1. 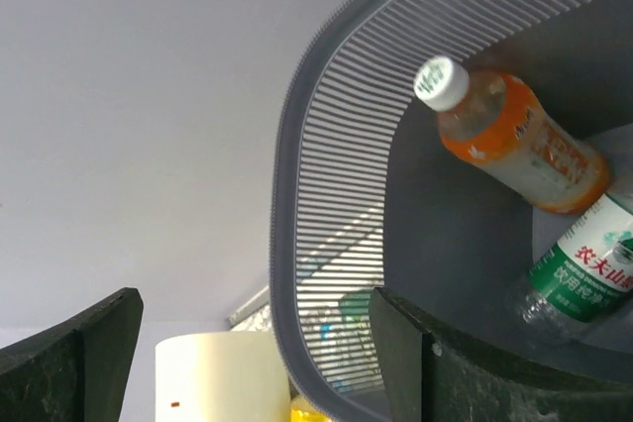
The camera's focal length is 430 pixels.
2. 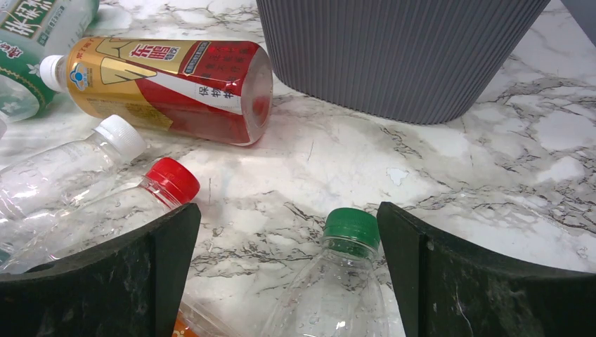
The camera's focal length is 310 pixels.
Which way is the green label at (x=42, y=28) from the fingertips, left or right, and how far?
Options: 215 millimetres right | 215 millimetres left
215 millimetres left
